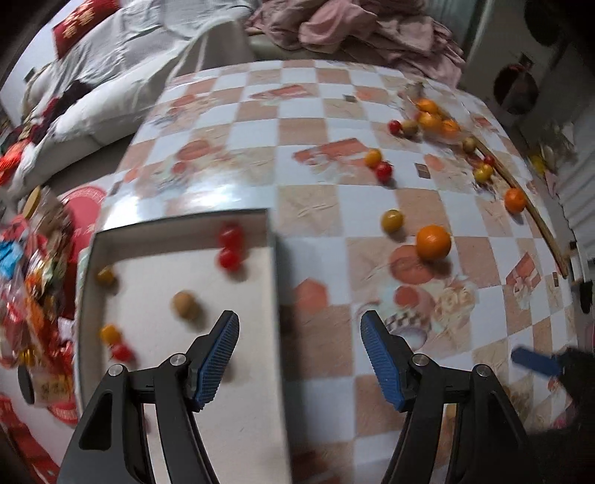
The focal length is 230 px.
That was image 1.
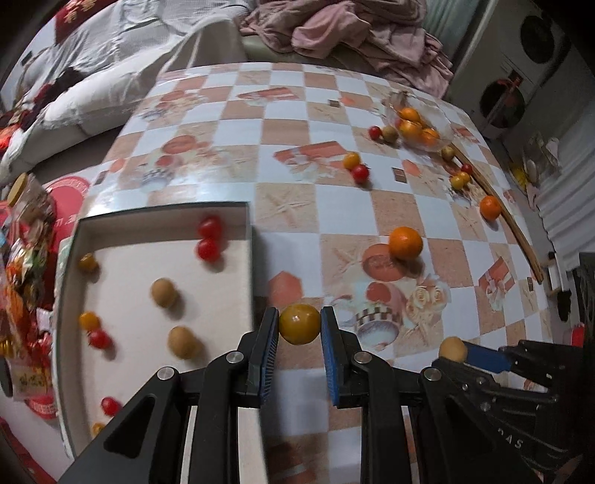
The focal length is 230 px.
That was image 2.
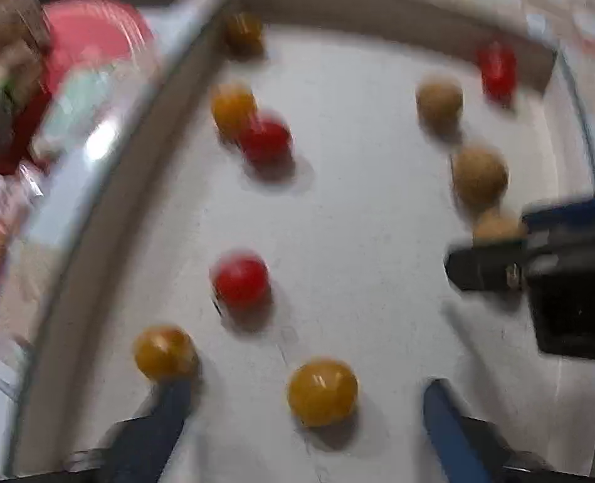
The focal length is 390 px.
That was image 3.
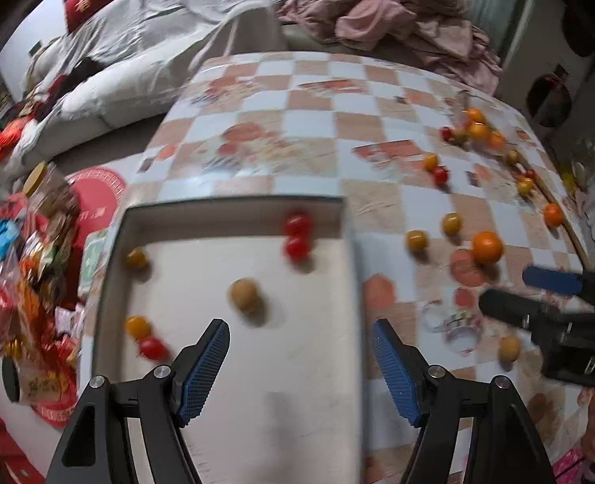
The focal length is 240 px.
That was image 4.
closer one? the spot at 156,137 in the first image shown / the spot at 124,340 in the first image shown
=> the spot at 124,340 in the first image shown
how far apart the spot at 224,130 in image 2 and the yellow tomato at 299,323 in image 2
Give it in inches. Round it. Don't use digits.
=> eleven inches
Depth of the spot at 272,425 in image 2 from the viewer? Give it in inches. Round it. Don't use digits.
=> six inches
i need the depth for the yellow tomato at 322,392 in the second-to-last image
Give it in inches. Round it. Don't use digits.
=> five inches
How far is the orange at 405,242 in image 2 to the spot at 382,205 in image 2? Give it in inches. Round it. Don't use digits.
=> three inches
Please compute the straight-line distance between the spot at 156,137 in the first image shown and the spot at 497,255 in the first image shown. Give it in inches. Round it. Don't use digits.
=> twenty inches
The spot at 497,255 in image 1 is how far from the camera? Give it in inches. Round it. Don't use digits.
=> eight inches
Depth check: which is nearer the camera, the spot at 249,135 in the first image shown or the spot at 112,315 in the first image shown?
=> the spot at 112,315 in the first image shown
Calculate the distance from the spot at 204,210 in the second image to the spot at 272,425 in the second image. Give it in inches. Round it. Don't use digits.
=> eight inches
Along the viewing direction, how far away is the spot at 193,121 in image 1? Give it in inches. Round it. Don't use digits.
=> eleven inches
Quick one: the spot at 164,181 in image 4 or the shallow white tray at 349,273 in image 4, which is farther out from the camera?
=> the spot at 164,181 in image 4
